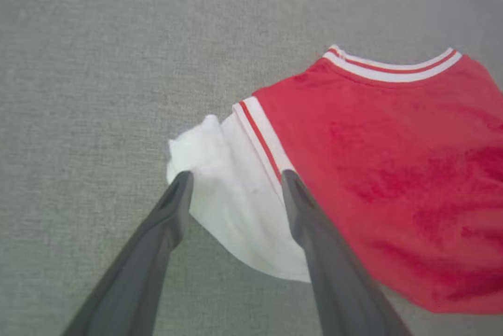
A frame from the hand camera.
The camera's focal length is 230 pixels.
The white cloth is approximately 49 mm in width.
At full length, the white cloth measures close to 107 mm.
